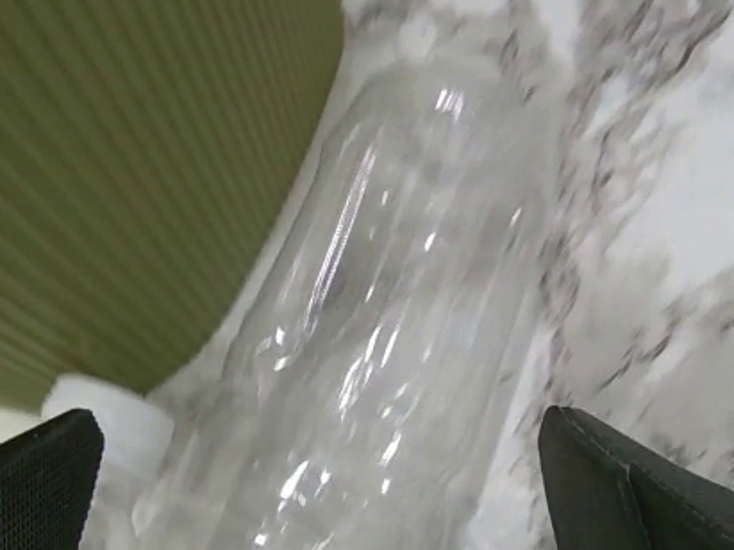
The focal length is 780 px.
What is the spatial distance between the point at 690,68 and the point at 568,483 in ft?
0.57

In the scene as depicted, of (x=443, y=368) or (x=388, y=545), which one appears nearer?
(x=388, y=545)

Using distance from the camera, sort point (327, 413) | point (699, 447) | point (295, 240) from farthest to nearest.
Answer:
point (295, 240) > point (327, 413) > point (699, 447)

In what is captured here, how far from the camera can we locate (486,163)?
0.25 meters

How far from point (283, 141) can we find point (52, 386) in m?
0.10

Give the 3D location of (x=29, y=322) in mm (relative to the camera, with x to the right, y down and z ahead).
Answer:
(-78, 11, 177)

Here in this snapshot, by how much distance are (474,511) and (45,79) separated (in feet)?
0.47

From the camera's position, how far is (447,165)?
0.25 meters

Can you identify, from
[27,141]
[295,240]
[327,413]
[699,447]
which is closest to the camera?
[27,141]

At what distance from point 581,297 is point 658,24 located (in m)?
0.10

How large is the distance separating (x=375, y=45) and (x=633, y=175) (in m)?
0.10

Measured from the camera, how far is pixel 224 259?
22.9 cm

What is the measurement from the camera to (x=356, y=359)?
22.7 cm

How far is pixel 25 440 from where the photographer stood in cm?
11.9

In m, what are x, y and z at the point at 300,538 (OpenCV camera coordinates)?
(-0.018, 0.071, 0.205)

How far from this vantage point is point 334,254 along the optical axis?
0.803ft

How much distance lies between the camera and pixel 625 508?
0.344 feet

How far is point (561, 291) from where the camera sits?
0.23m

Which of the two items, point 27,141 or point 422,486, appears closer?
point 27,141

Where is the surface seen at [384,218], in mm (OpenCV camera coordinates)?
(5, -17, 247)

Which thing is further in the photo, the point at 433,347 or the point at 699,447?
the point at 433,347

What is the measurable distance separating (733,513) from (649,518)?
0.01 metres

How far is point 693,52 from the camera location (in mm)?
257
